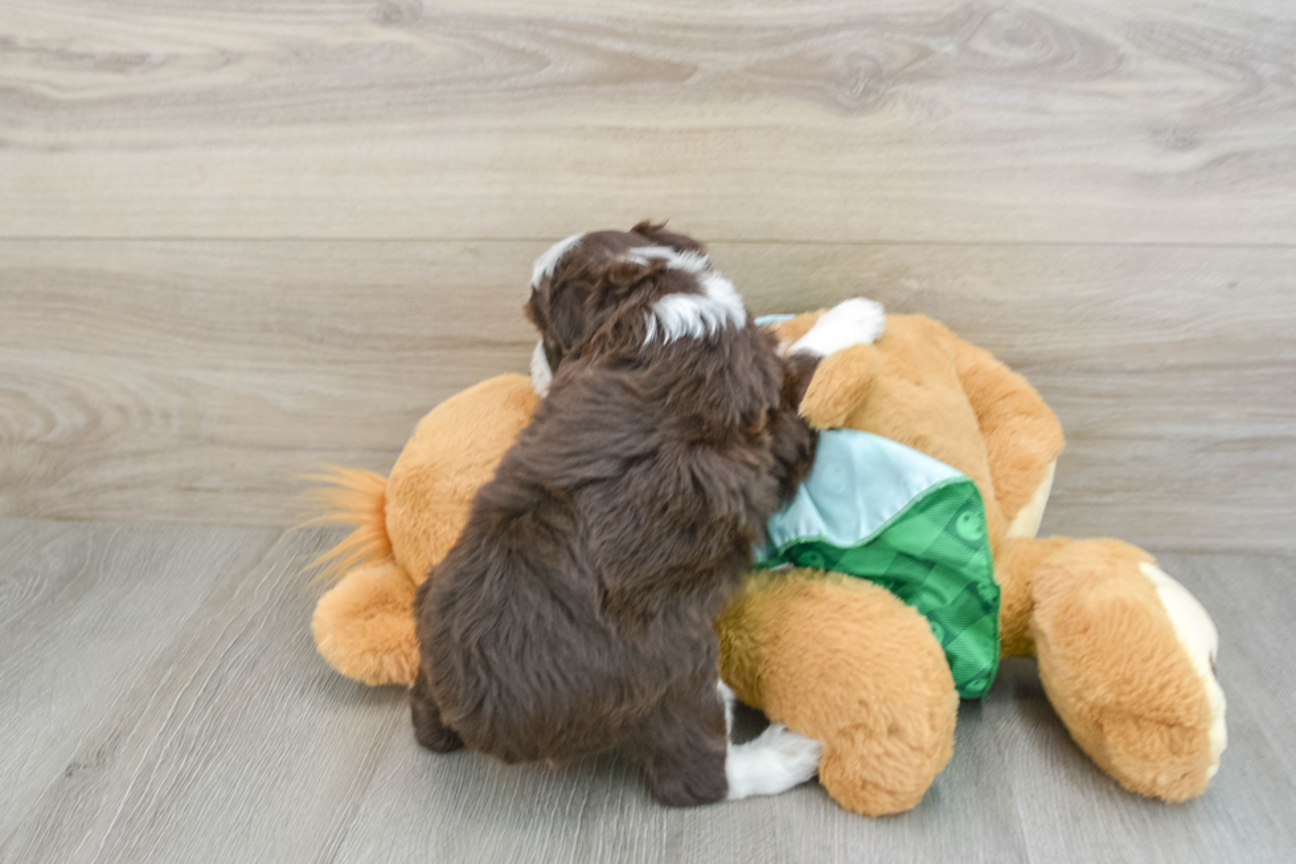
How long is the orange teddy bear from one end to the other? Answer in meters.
0.390 m
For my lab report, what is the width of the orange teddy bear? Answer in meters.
0.204 m
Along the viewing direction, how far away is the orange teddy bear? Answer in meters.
0.491 m
